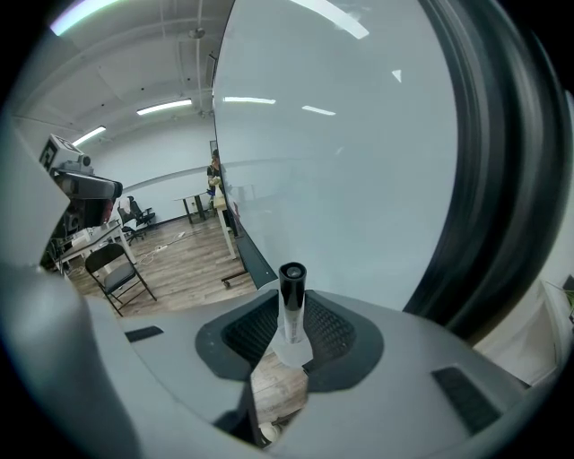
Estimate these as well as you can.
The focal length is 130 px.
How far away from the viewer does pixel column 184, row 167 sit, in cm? 322.5
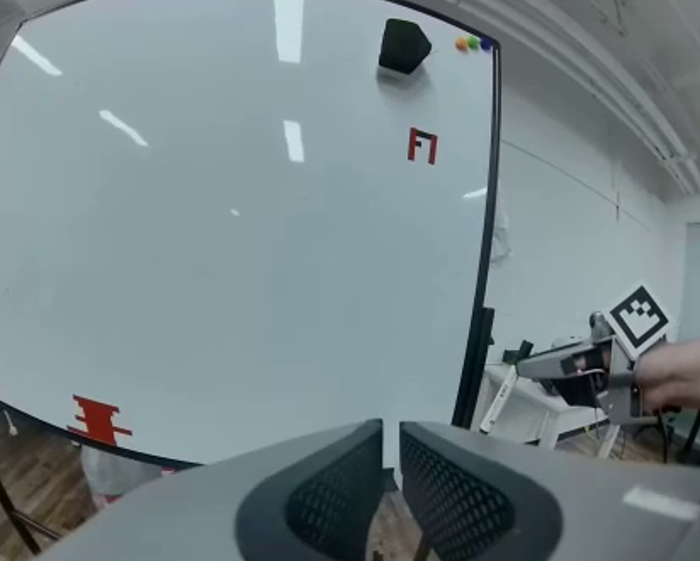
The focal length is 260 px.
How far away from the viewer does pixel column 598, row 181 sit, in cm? 154.2
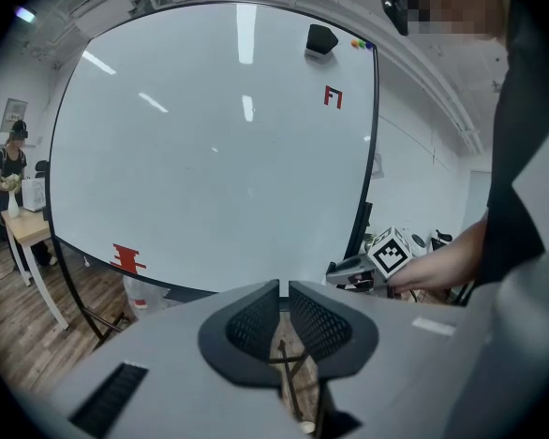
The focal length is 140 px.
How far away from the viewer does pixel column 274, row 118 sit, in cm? 26.6
